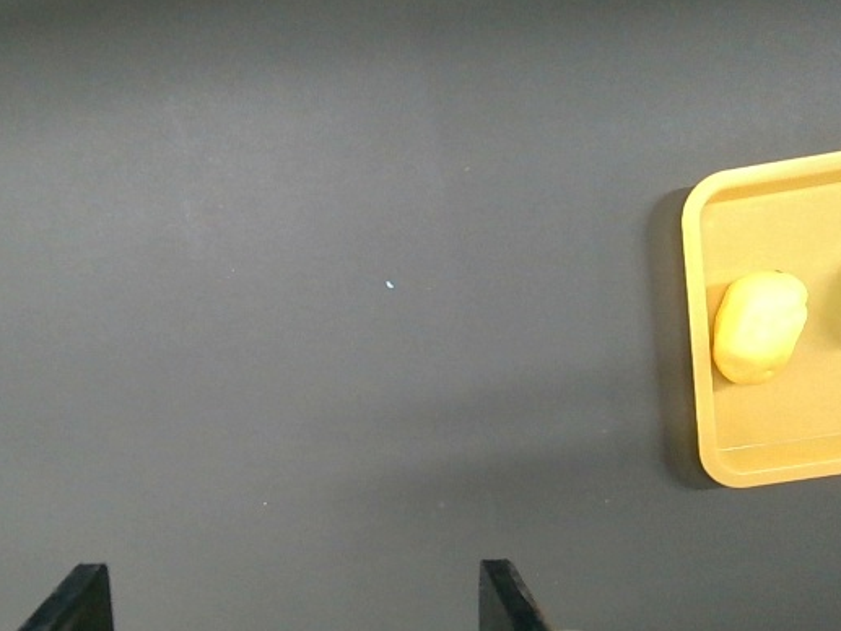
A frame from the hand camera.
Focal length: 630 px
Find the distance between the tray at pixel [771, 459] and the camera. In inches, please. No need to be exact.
21 inches, roughly.
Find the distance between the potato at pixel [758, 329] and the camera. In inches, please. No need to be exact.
19 inches, roughly.
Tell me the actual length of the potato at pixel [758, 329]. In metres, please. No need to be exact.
Roughly 0.09 metres at its longest.
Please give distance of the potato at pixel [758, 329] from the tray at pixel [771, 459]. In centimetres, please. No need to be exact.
~13 centimetres
